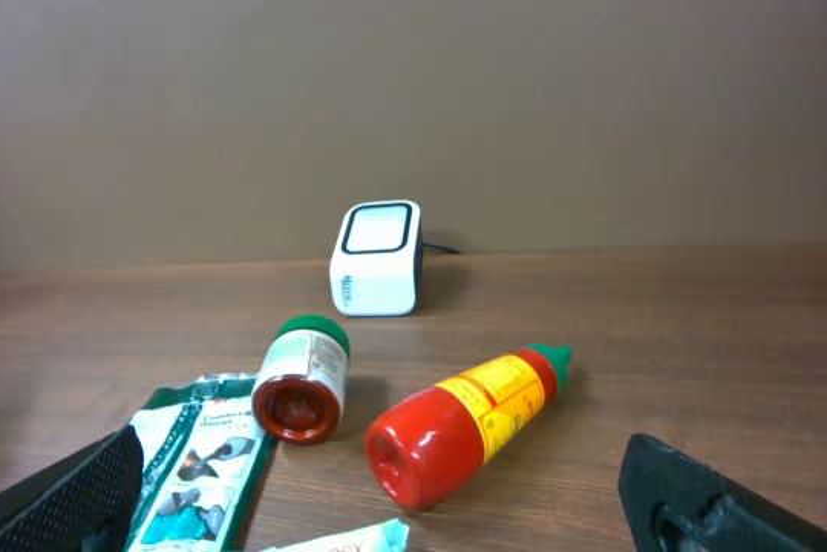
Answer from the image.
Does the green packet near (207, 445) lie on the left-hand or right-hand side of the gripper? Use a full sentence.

The side of the gripper that the green packet near (207, 445) is on is the left.

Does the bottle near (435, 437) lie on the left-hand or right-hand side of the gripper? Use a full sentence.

The side of the gripper that the bottle near (435, 437) is on is the right.

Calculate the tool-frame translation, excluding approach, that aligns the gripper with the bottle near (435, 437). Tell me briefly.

Move 29 millimeters right and 126 millimeters down.

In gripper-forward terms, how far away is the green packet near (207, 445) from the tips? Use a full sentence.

For the fingertips to be even with the green packet near (207, 445), the arm must advance 201 millimeters.

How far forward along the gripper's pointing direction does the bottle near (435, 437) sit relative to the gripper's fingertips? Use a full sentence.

Projected onto the approach axis, the distance from the fingertips to the bottle near (435, 437) comes to 142 millimeters.

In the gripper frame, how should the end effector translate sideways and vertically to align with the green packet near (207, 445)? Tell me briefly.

Move 127 millimeters left and 189 millimeters down.

